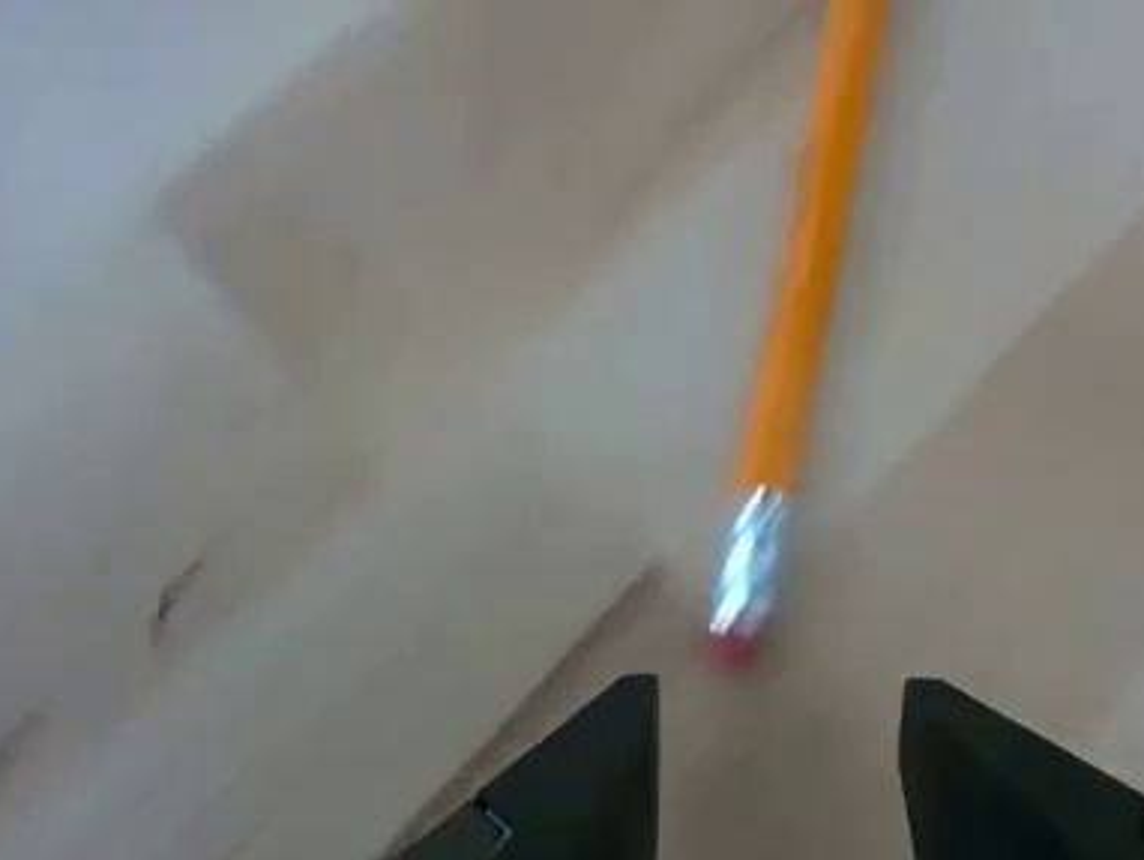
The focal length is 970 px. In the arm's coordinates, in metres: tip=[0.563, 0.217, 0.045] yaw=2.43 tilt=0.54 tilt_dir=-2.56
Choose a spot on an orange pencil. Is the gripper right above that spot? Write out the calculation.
Orange pencil: pixel (756, 567)
Where the gripper would land: (759, 718)
Error right in the picture ≈ 0.000 m
Error up in the picture ≈ 0.018 m
Picture right, in the arm's axes = (cos(yaw), sin(yaw)) = (cos(2.43), sin(2.43)) = (-0.757, 0.653)
Picture up, in the arm's axes = (-sin(yaw), cos(yaw)) = (-0.653, -0.757)
Move = error right · picture right + error up · picture up = 0.000 · (-0.757, 0.653) + 0.018 · (-0.653, -0.757) = (-0.012, -0.014) m
Target = tip + move = (0.563, 0.217) + (-0.012, -0.014) = (0.551, 0.203) m
Length of the move = √((-0.012)² + (-0.014)²) = 0.018 m
Lined up (within 0.02 m)? 0.018 < 0.02, so yes
